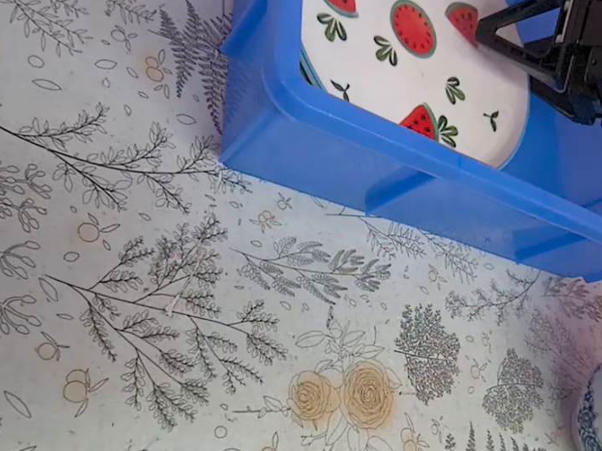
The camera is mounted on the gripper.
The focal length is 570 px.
Which of the surface at <386, 80> and the surface at <94, 294> is at the greater distance from the camera? Reply in plain English. When the surface at <386, 80> and the surface at <94, 294> are compared by camera distance, the farther is the surface at <386, 80>.
Find the distance between the surface at <597, 71> and the surface at <416, 355>. Reply in plain English. A string stretched from the surface at <597, 71> to the surface at <416, 355> would measure 205 millimetres.
Could you figure out which of the surface at <412, 140> and the surface at <418, 21> is farther away? Reply in plain English. In this photo, of the surface at <412, 140> and the surface at <418, 21>, the more distant one is the surface at <418, 21>.
The surface at <597, 71>: more than 200 millimetres from the lens or not? Yep
Estimate the camera's range to the surface at <416, 355>. Reply in plain English. The distance from the camera to the surface at <416, 355> is 367 millimetres.
What's the straight distance from the surface at <386, 80> over to the surface at <412, 140>? Reply in plain English. The 3D distance between the surface at <386, 80> and the surface at <412, 140> comes to 110 millimetres.
